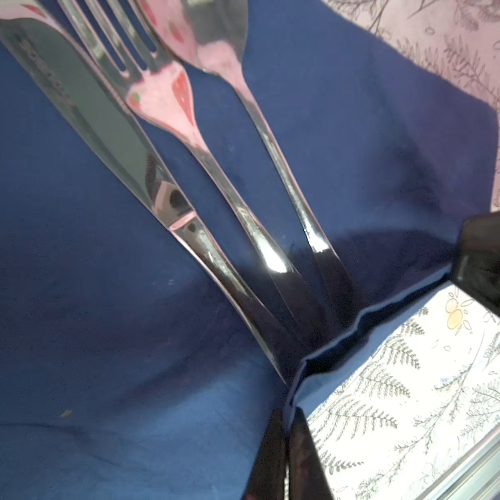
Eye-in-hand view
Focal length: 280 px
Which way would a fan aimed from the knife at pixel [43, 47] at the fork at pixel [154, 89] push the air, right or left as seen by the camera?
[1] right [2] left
1

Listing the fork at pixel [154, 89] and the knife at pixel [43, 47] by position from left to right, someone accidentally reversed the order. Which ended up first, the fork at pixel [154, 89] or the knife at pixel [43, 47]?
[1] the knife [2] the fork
2

